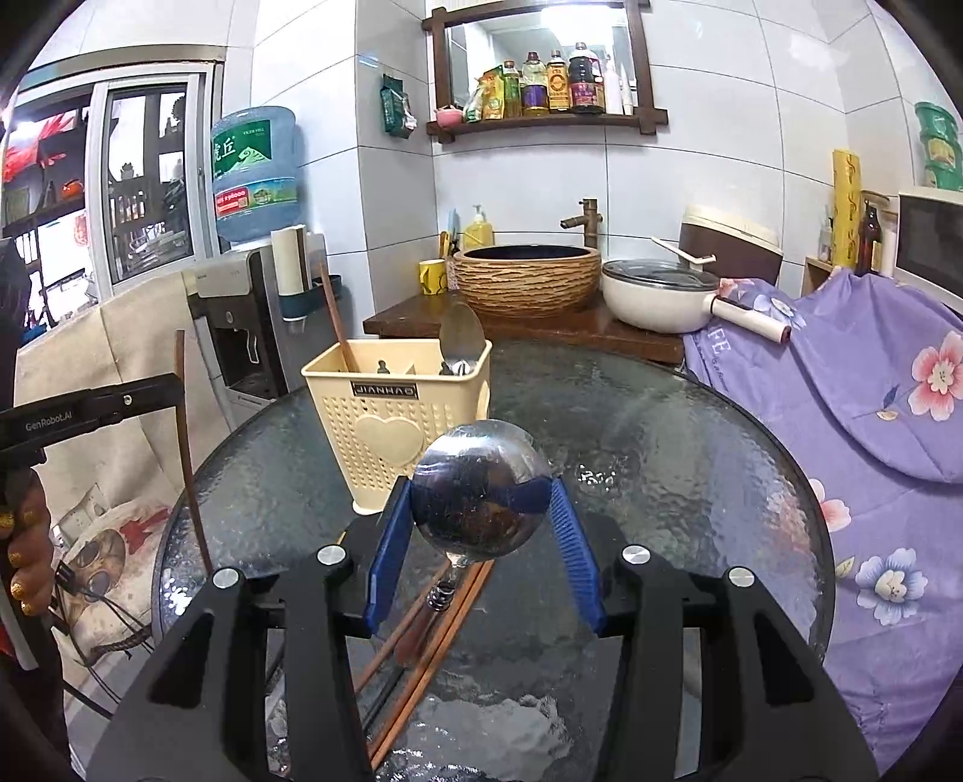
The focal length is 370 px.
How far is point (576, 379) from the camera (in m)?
0.577
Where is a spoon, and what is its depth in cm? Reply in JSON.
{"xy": [459, 335], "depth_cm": 28.4}
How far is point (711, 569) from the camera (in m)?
0.243
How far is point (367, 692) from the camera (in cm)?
17.7
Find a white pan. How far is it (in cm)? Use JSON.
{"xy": [660, 297], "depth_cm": 66.4}
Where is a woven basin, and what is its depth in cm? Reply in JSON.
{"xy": [516, 281], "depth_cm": 79.2}
